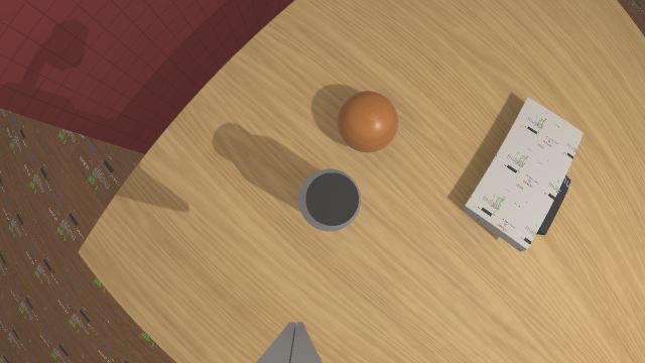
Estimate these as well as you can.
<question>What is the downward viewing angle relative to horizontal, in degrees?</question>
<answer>86 degrees</answer>
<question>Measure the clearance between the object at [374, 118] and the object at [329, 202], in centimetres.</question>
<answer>3.1 cm</answer>
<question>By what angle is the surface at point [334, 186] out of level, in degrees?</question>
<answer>0 degrees</answer>
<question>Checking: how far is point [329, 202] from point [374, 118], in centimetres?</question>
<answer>10.9 cm</answer>
